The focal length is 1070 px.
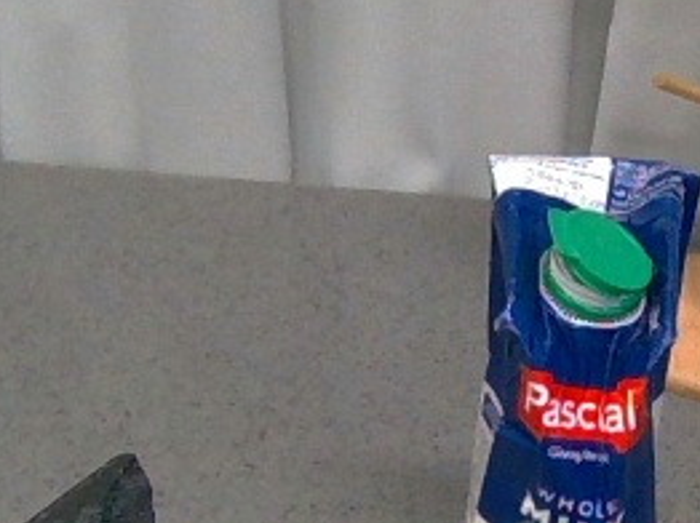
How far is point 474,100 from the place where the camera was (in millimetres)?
684

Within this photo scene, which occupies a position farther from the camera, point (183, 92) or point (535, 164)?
point (183, 92)

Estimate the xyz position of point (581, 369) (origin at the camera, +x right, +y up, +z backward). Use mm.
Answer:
(64, -30, -288)

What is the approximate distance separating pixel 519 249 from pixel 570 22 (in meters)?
0.385

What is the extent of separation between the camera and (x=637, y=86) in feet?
2.110

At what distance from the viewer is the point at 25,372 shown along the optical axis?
0.573 metres

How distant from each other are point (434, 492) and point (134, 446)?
145 millimetres

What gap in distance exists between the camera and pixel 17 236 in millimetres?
688

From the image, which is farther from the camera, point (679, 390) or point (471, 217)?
point (471, 217)

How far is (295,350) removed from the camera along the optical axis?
58.2 centimetres

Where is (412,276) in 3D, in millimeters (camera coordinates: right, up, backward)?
(39, -9, -641)

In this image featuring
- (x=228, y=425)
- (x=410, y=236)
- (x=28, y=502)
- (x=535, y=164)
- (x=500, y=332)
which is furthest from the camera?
(x=410, y=236)

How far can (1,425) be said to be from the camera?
536 millimetres

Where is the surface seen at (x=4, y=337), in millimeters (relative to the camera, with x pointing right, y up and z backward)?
(-183, -42, -599)

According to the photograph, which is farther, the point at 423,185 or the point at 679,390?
the point at 423,185

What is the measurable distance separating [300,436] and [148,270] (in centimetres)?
17.9

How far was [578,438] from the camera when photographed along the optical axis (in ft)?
0.947

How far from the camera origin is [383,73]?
694mm

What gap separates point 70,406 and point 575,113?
356 mm

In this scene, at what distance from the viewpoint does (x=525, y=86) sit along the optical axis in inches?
26.38

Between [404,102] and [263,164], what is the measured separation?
0.358 feet

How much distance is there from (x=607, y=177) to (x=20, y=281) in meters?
0.421

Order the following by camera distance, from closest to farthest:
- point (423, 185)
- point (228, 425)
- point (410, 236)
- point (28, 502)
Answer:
point (28, 502)
point (228, 425)
point (410, 236)
point (423, 185)
